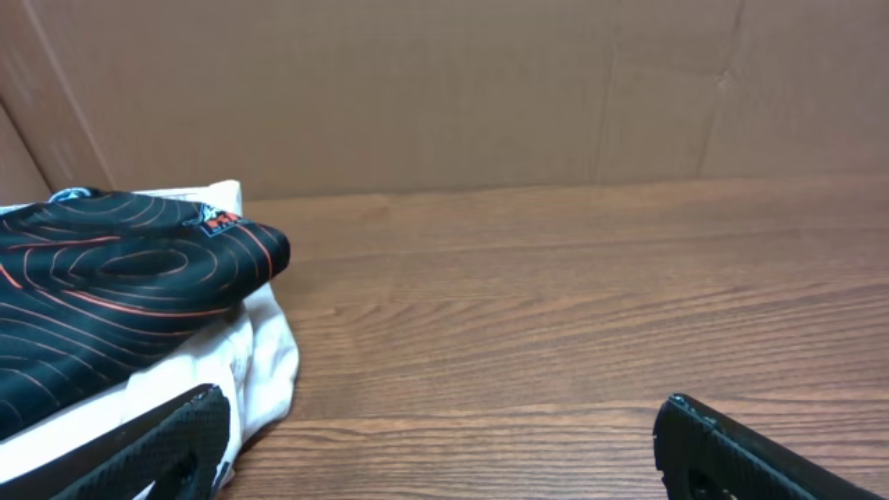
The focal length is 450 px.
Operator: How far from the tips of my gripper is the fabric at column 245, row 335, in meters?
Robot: 0.252 m
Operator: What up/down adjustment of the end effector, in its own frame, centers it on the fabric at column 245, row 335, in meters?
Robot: 0.114 m down
